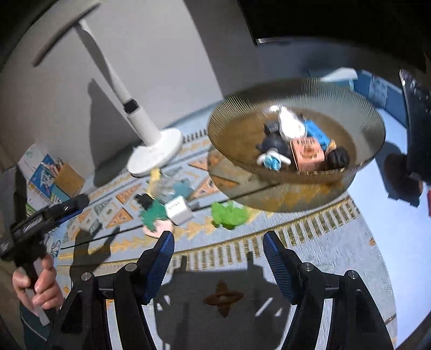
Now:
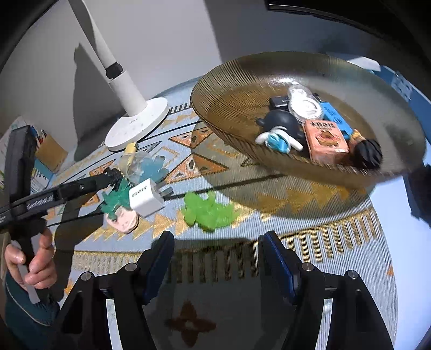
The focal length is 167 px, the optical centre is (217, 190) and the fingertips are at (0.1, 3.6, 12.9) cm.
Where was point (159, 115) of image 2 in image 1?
[175, 145]
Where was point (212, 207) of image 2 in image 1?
[232, 211]
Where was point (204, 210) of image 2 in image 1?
[226, 214]
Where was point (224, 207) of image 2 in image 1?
[240, 210]
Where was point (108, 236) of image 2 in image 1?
[147, 244]
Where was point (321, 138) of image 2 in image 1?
[303, 153]
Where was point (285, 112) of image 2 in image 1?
[276, 135]
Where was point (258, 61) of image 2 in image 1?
[253, 93]
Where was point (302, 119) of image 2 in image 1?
[289, 139]
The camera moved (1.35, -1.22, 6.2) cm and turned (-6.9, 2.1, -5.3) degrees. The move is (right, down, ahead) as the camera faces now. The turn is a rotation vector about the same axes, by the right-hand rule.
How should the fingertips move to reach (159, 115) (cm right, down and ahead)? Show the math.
Match in image 1: (175, 145)
Lens distortion: too large to triangulate
Estimated depth ≈ 25.7 cm
Right of the camera ≈ -10.1 cm
Down from the camera ≈ -13.1 cm
From the fingertips = (right, down, depth) − fingertips = (-10.1, -13.1, 25.7) − (0.1, 3.6, 12.9) = (-10.2, -16.7, 12.8) cm
Between the fingers? no
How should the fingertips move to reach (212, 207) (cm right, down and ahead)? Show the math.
Match in image 1: (232, 211)
Lens distortion: small
With the camera's turn undone = (232, 211) rotated by (6.9, -2.1, 5.3) degrees = (225, 192)
Shift in y = 192 − 207 = -15 px
Pixels from centre = 192 − 190 = 2 px
Depth = (focal length × move down − pixels from centre × move ahead) ÷ shift = (167 × (-1.22) − 2 × 6.2) ÷ (-15) = (-203.74 − 12.4) ÷ (-15) = -216.14 ÷ (-15) = 14.4 cm
Right of the camera = (x − centre x) × depth ÷ focal length = (212 − 217) × 14.4 ÷ 167 = -0.4 cm
Down from the camera = (y − centre y) × depth ÷ focal length = (207 − 190) × 14.4 ÷ 167 = 1.5 cm
From the fingertips = (right, down, depth) − fingertips = (-0.4, 1.5, 14.4) − (0.1, 3.6, 12.9) = (-0.5, -2.1, 1.5) cm
Between the fingers? no
